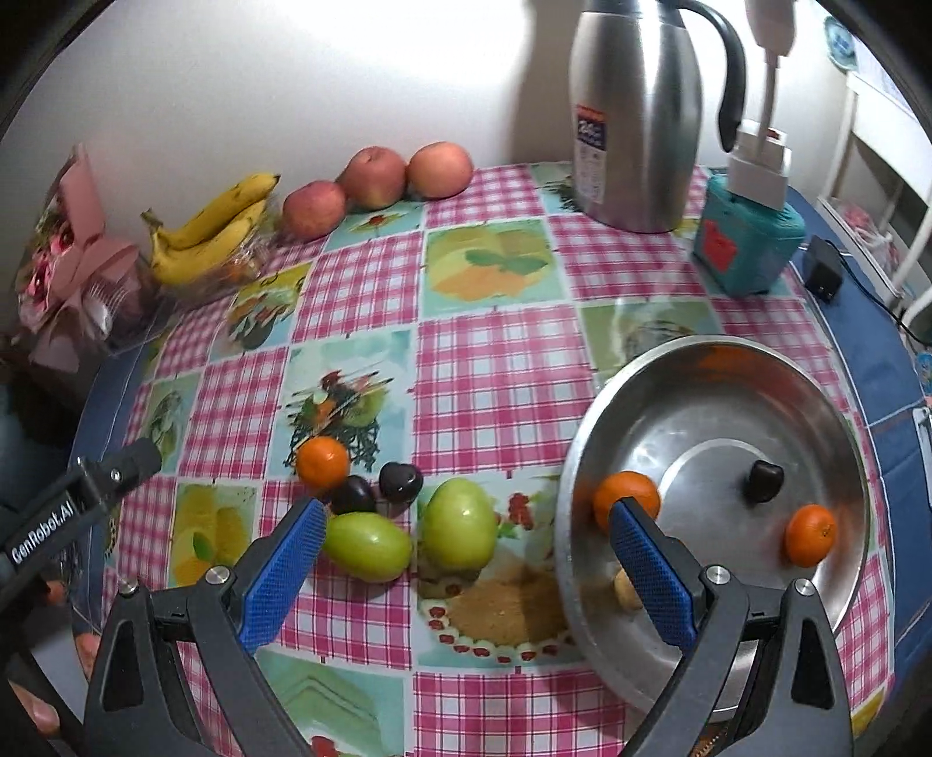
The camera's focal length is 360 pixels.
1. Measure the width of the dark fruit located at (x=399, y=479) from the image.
26 millimetres
